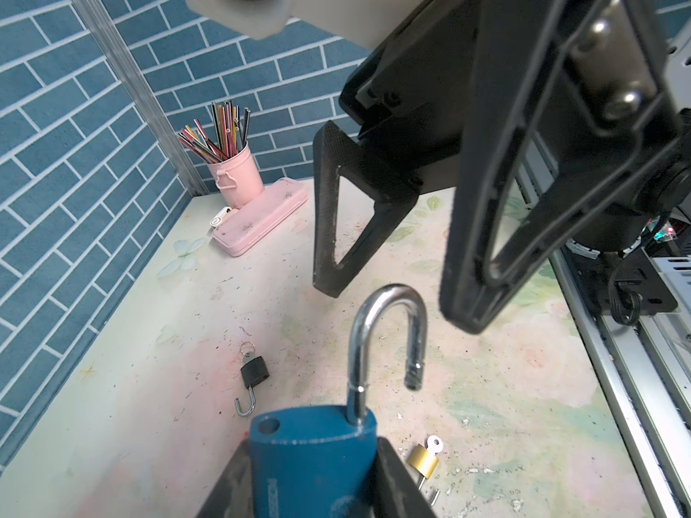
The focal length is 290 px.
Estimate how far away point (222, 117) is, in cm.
57.1
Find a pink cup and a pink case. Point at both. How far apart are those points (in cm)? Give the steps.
Pink cup: pixel (236, 175), depth ≈ 57.4 cm
Pink case: pixel (250, 223), depth ≈ 55.6 cm
Gap in the image plane ≈ 9.9 cm
Depth gap = 57.4 − 55.6 = 1.8 cm
Total distance = √(gap in the image plane² + depth gap²) = √(9.9² + 1.8²) = 10.1 cm
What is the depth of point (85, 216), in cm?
53.9
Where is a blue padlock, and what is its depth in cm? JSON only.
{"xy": [311, 445], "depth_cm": 7.9}
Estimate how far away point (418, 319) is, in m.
0.09
